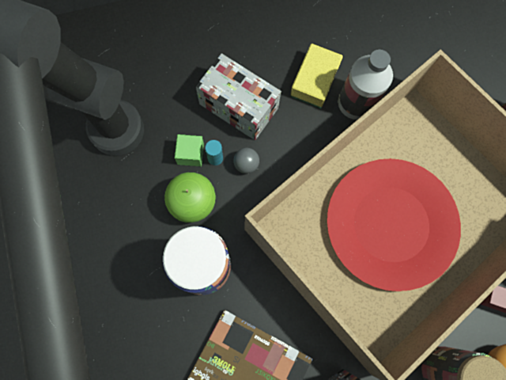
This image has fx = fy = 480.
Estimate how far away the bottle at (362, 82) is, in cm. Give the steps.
True span: about 6.2 cm
Edges: (348, 75), (384, 93)
Span in the image = sqrt((384 - 348)^2 + (93 - 75)^2) = 40 px
Distance = focal length * true span / span in the image = 480 * 6.2 / 40 = 74.4 cm
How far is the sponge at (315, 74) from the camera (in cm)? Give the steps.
True span: about 9.6 cm
Edges: (305, 101), (326, 50)
Span in the image = sqrt((326 - 305)^2 + (101 - 50)^2) = 55 px
Distance = focal length * true span / span in the image = 480 * 9.6 / 55 = 83.8 cm
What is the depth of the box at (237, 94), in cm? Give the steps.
True span: about 9.4 cm
Edges: (222, 119), (252, 72)
Span in the image = sqrt((252 - 222)^2 + (119 - 72)^2) = 56 px
Distance = focal length * true span / span in the image = 480 * 9.4 / 56 = 80.6 cm
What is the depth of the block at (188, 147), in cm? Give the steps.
True span: about 4.8 cm
Edges: (187, 164), (190, 135)
Span in the image = sqrt((190 - 187)^2 + (164 - 135)^2) = 29 px
Distance = focal length * true span / span in the image = 480 * 4.8 / 29 = 79.4 cm
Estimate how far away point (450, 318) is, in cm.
67.4
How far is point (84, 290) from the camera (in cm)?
76.4
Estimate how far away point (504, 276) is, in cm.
66.4
